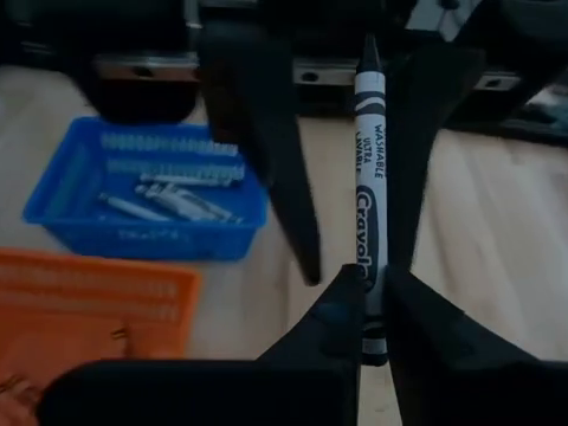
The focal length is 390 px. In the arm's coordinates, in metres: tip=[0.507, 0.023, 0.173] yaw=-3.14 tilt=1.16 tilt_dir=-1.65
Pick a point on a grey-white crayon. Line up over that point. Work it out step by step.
Grey-white crayon: at (366, 178)
Spot straight below the gripper: (369, 279)
Gap right in the picture ≈ -0.006 m
Gap up in the picture ≈ 0.015 m
Picture right, in the arm's axes = (cos(yaw), sin(yaw)) = (cos(-3.14), sin(-3.14)) = (-1.000, -0.002)
Picture up, in the arm's axes = (-sin(yaw), cos(yaw)) = (0.002, -1.000)
Move = gap right × picture right + gap up × picture up = -0.006 × (-1.000, -0.002) + 0.015 × (0.002, -1.000) = (0.006, -0.015) m
Target = tip + move = (0.507, 0.023) + (0.006, -0.015) = (0.513, 0.008) m
Length of the move = √(0.006² + (-0.015)²) = 0.016 m
Lined up already (within 0.02 m)? 0.016 < 0.02, so yes
